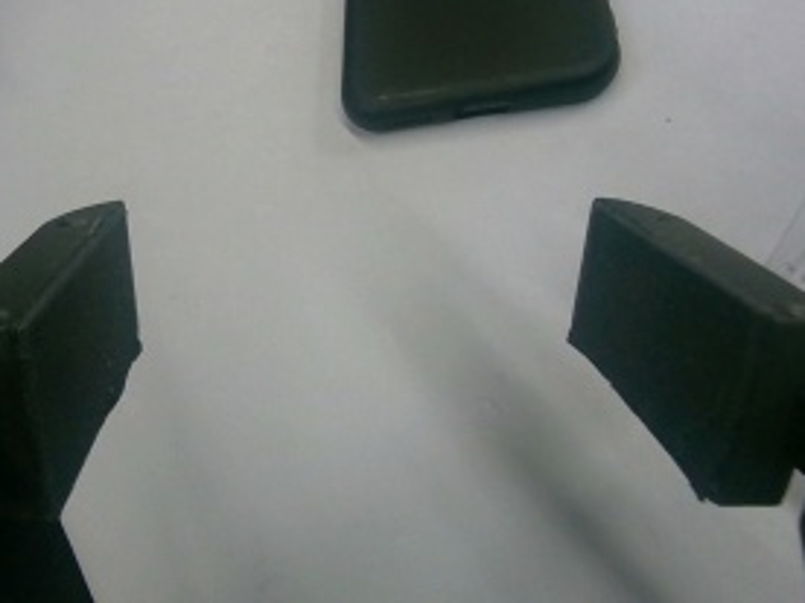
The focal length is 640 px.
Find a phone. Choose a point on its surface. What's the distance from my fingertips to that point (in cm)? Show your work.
Where the fingertips would meet: at (361, 290), depth ≈ 11.2 cm
Phone: at (482, 30), depth ≈ 18.3 cm
Forward = object depth - fingertip depth = 18.3 - 11.2 = 7.1 cm
Right of the fingertips ≈ 4.1 cm
Down from the fingertips ≈ -7.1 cm
Straight-line distance = √(forward² + right² + down²) = √(7.1² + 4.1² + (-7.1)²) = 10.8 cm
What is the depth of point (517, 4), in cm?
18.3
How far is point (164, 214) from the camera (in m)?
0.203
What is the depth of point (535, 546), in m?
0.129
